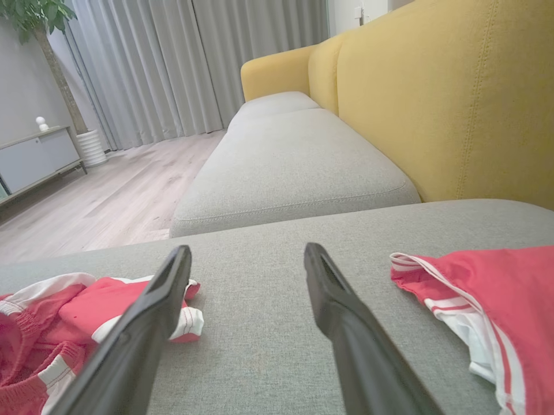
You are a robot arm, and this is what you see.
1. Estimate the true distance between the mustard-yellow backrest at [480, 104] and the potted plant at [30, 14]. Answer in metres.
3.529 m.
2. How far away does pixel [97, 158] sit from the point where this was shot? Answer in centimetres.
306.0 cm.
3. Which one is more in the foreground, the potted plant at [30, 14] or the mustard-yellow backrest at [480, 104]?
The mustard-yellow backrest.
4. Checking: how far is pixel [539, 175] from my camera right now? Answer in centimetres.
52.6 cm.
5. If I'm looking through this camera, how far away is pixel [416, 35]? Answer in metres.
0.634 m.
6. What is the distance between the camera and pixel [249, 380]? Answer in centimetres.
21.1 cm.
